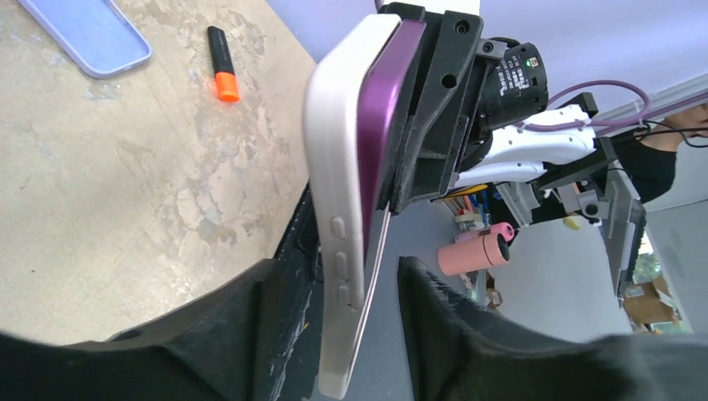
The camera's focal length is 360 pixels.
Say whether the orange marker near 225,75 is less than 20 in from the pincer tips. yes
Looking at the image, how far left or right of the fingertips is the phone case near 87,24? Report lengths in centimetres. left: 26.0 cm
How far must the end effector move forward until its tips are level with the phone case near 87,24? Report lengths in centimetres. 28.5 cm
